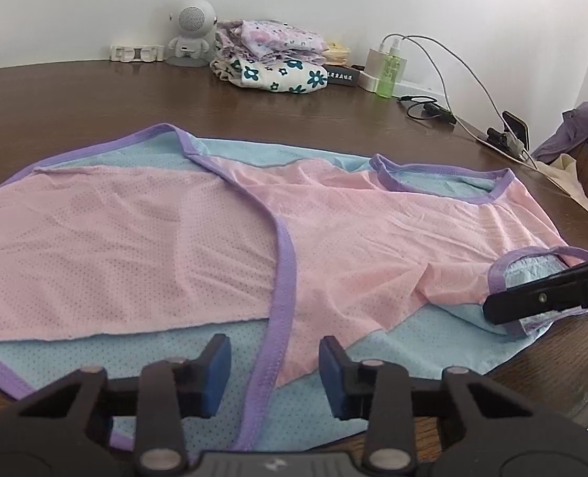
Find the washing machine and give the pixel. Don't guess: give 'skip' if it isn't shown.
skip
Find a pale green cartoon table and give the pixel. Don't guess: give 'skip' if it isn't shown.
skip
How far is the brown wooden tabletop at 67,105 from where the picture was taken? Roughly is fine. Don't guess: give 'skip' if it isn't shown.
400 millimeters
